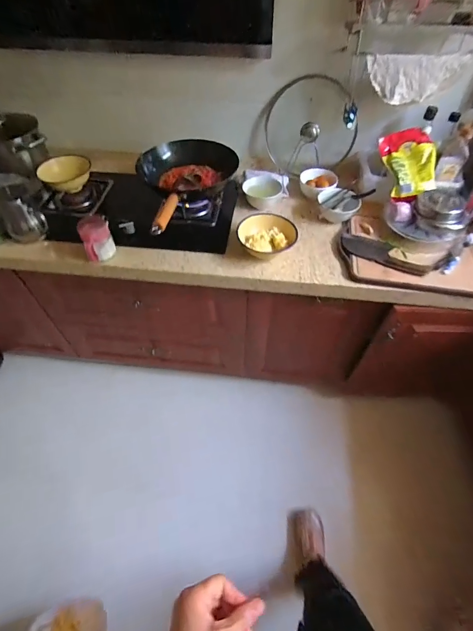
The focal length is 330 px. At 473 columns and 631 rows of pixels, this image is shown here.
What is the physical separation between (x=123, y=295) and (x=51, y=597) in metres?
1.42

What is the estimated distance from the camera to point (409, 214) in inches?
36.93

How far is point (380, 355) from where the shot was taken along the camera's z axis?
1.25 meters

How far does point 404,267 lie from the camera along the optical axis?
2.926ft

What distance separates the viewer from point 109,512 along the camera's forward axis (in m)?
1.64

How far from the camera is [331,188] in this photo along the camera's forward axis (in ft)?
3.41

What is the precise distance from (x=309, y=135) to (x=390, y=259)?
1.630ft

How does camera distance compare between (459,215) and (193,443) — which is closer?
(459,215)

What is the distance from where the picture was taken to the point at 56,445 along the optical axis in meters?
1.66

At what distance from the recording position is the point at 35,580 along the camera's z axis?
4.861 ft

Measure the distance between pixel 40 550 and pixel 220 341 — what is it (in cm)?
134.7

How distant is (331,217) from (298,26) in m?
0.52

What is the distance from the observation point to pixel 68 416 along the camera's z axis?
5.587ft

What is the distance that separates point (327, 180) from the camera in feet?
3.51

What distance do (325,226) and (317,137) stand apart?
315 millimetres

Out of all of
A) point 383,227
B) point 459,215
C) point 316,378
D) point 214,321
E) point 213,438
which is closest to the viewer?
point 459,215

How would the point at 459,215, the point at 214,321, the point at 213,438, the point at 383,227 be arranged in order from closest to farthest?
the point at 459,215 < the point at 383,227 < the point at 214,321 < the point at 213,438

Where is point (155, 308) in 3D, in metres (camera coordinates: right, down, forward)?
(-0.312, -0.027, 1.247)

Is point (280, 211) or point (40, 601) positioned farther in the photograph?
point (40, 601)

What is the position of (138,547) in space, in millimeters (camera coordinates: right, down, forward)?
(-474, 1127, 1581)

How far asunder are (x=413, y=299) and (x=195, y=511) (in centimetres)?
145.7

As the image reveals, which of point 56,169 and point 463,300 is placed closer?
point 463,300

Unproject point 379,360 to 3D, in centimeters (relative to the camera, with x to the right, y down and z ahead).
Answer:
(56.6, 17.9, 128.4)
